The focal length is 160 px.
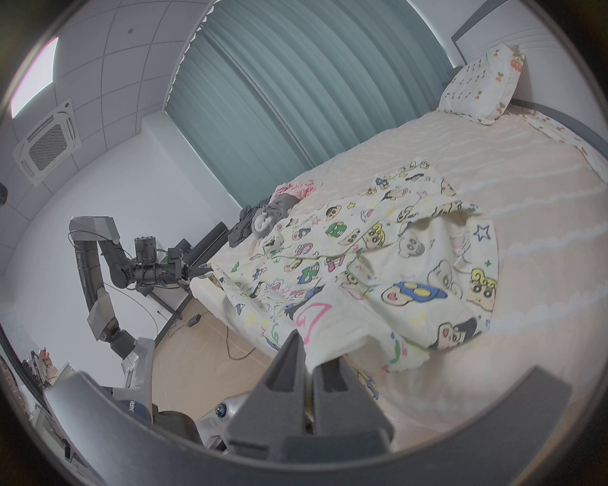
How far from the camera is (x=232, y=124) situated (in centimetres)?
174.6

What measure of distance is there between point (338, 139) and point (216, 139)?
69.98 inches

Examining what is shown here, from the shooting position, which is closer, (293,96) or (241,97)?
(293,96)

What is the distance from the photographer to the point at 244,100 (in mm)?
1467

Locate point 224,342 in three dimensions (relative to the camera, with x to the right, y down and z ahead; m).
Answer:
(-0.574, 0.722, 1.016)

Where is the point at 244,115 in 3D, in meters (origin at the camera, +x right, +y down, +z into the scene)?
(-0.710, -1.548, 1.604)

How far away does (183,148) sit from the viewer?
2.132 meters

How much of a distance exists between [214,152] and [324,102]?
183.7 cm

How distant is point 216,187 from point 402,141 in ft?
9.138

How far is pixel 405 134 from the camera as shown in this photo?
0.655m

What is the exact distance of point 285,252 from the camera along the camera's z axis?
401 millimetres

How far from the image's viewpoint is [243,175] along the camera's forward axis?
7.488ft

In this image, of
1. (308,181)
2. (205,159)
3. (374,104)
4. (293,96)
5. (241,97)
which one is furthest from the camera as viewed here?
(205,159)

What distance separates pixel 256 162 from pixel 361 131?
4.533 feet

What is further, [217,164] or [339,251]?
[217,164]

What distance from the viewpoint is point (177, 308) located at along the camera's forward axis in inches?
82.15

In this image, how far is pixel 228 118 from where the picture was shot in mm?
1697

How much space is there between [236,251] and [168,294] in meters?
2.263

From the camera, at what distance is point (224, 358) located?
0.889 m

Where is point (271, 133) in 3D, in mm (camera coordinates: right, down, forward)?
(-370, -1280, 1671)

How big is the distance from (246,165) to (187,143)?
1325mm

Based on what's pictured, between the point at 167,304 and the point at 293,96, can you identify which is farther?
the point at 167,304

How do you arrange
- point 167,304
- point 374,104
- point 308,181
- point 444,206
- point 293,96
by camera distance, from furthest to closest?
point 167,304 → point 293,96 → point 374,104 → point 308,181 → point 444,206
